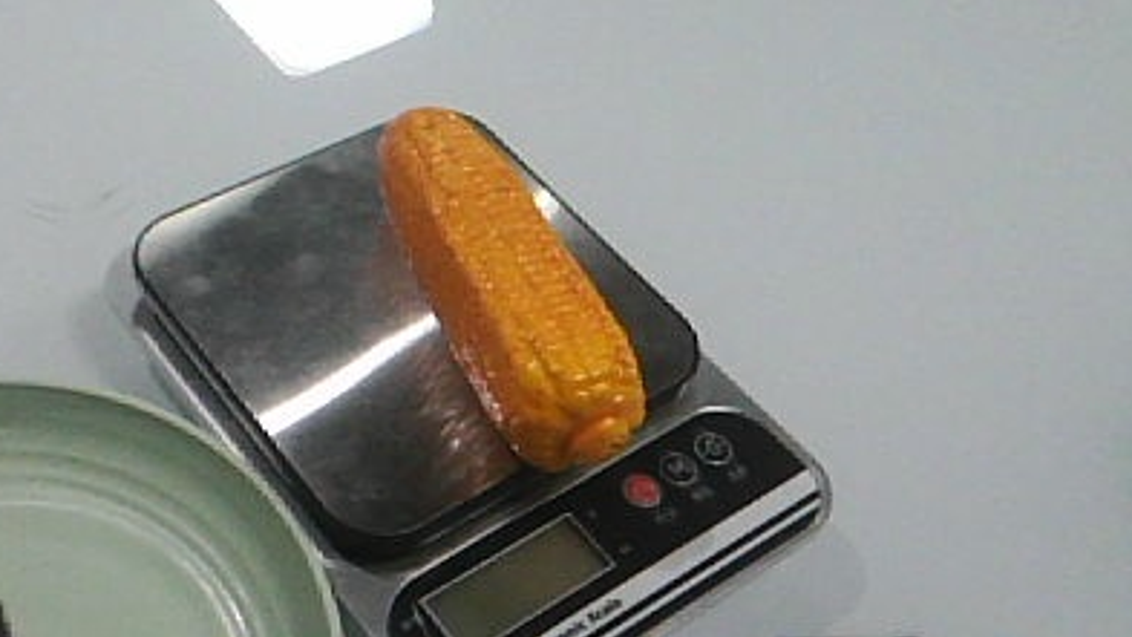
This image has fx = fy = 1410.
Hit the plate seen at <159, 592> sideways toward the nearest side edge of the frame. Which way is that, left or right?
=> left
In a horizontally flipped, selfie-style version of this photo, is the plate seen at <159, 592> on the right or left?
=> right
